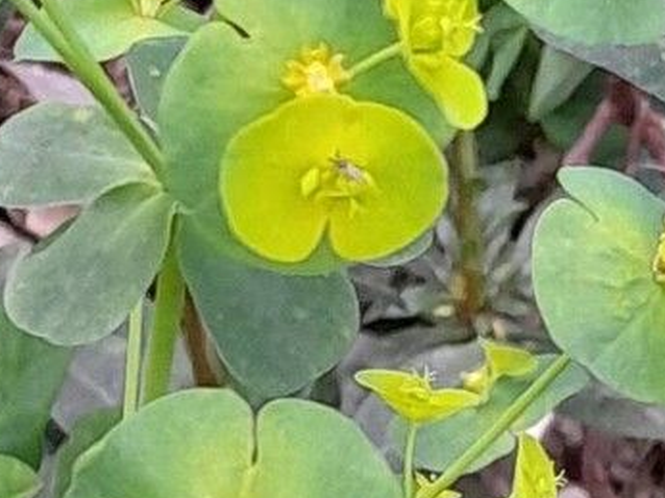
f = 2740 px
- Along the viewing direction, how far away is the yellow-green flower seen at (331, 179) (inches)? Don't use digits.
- Seven inches
